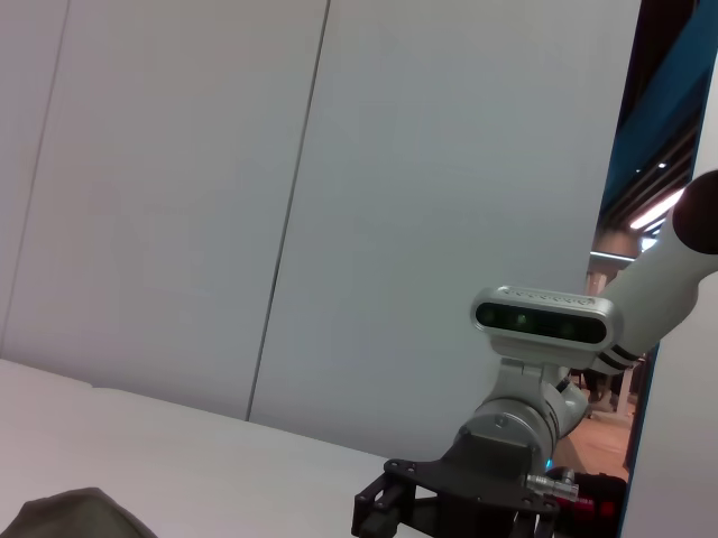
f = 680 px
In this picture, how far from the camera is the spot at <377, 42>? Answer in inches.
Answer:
The range from the camera to the spot at <377, 42> is 34.6 inches.
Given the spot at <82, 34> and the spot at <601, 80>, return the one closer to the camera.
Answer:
The spot at <82, 34> and the spot at <601, 80> differ in depth, and the closer of them is the spot at <601, 80>.
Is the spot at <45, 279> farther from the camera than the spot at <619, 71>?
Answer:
Yes.
